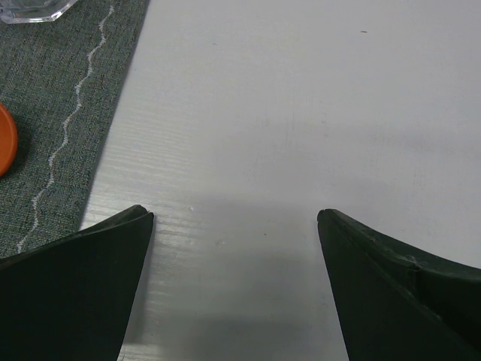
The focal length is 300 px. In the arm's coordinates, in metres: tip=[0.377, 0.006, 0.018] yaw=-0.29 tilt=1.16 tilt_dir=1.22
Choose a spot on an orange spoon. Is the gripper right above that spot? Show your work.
Orange spoon: at (12, 142)
Spot straight below the gripper: (231, 218)
Error right in the image ≈ -0.110 m
Error up in the image ≈ 0.032 m
Image right, in the arm's axes = (cos(yaw), sin(yaw)) = (cos(-0.29), sin(-0.29)) = (0.958, -0.286)
Image up, in the arm's axes = (-sin(yaw), cos(yaw)) = (0.286, 0.958)
Move = error right × image right + error up × image up = -0.110 × (0.958, -0.286) + 0.032 × (0.286, 0.958) = (-0.096, 0.062) m
Target = tip + move = (0.377, 0.006) + (-0.096, 0.062) = (0.281, 0.068) m
Distance to move = √((-0.096)² + 0.062²) = 0.114 m
Lined up (within 0.02 m)? 0.114 ≥ 0.02, so no
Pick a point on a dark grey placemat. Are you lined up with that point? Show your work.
Dark grey placemat: at (64, 65)
Spot straight below the gripper: (231, 218)
Error right in the image ≈ -0.099 m
Error up in the image ≈ 0.085 m
Image right, in the arm's axes = (cos(yaw), sin(yaw)) = (cos(-0.29), sin(-0.29)) = (0.958, -0.286)
Image up, in the arm's axes = (-sin(yaw), cos(yaw)) = (0.286, 0.958)
Move = error right × image right + error up × image up = -0.099 × (0.958, -0.286) + 0.085 × (0.286, 0.958) = (-0.071, 0.110) m
Target = tip + move = (0.377, 0.006) + (-0.071, 0.110) = (0.306, 0.116) m
Distance to move = √((-0.071)² + 0.110²) = 0.131 m
Lined up (within 0.02 m)? 0.131 ≥ 0.02, so no
